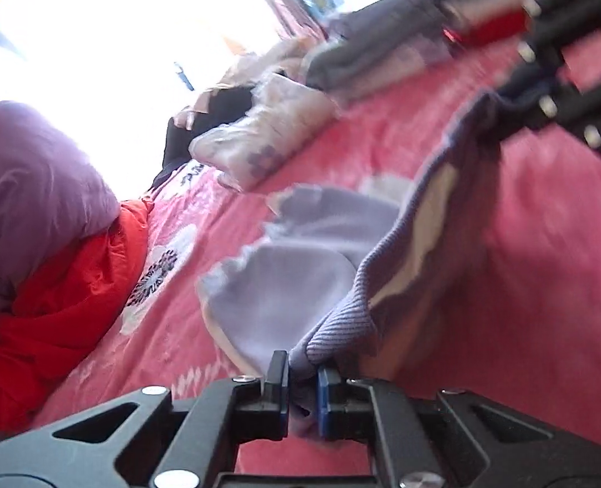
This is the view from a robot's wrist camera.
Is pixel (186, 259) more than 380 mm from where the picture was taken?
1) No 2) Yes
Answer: 2
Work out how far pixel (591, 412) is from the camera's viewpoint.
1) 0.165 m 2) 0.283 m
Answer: 1
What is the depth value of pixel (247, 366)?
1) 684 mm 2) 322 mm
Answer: 2
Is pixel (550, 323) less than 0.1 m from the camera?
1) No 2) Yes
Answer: 1
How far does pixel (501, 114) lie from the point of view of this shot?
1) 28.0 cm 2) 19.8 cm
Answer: 2
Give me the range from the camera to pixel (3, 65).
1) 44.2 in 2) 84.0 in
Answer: 2
